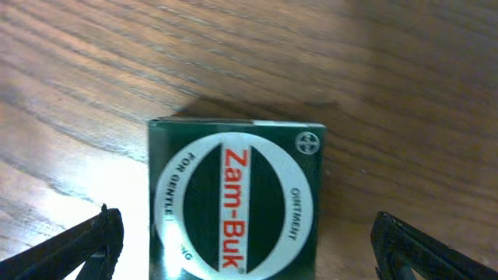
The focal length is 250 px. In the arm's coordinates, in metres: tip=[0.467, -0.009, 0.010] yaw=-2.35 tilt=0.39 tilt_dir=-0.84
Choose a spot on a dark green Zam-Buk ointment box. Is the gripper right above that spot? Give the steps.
Dark green Zam-Buk ointment box: at (233, 195)
Where the gripper would land: (246, 231)
Offset right in the picture ≈ -0.005 m
Offset up in the picture ≈ 0.015 m
Picture right, in the arm's axes = (cos(yaw), sin(yaw)) = (cos(-2.35), sin(-2.35)) = (-0.703, -0.711)
Picture up, in the arm's axes = (-sin(yaw), cos(yaw)) = (0.711, -0.703)
Move = offset right × picture right + offset up × picture up = -0.005 × (-0.703, -0.711) + 0.015 × (0.711, -0.703) = (0.014, -0.007) m
Target = tip + move = (0.467, -0.009) + (0.014, -0.007) = (0.481, -0.016) m
Length of the move = √(0.014² + (-0.007)²) = 0.016 m
Lined up (within 0.02 m)? 0.016 < 0.02, so yes
